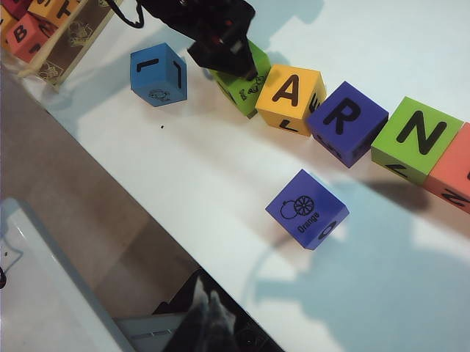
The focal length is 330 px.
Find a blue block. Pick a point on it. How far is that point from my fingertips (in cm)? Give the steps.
Where the fingertips would meet: at (208, 304), depth: about 9.6 cm
Blue block: at (158, 78), depth: about 40.1 cm
Forward = object depth - fingertip depth = 40.1 - 9.6 = 30.5 cm
Right of the fingertips: about -8.7 cm
Down from the fingertips: about -15.2 cm
Total distance = sqrt(forward^2 + right^2 + down^2) = sqrt(30.5^2 + (-8.7)^2 + (-15.2)^2) = 35.2 cm
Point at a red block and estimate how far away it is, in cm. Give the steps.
Location: (31, 32)
Edge pixels: (13, 53), (41, 19)
Size in pixels = sqrt((41 - 13)^2 + (53 - 19)^2) = 44 px
Physical size: about 6.7 cm
Distance = focal length * physical size / size in pixels = 330 * 6.7 / 44 = 50.2 cm
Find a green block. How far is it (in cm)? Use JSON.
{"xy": [242, 92], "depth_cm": 35.5}
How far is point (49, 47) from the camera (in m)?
0.502
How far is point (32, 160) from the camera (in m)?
1.816
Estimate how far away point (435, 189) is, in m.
0.298
